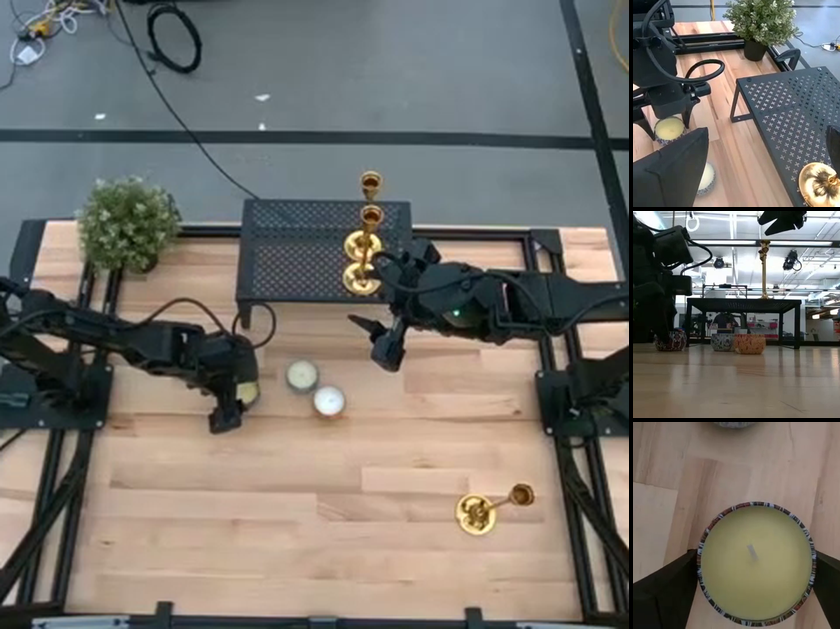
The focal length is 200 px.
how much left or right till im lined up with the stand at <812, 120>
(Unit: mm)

96 millimeters right

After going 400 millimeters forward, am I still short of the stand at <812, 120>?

no

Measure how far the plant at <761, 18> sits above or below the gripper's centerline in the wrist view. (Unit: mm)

77 millimeters up

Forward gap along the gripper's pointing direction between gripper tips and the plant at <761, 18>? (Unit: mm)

442 millimeters

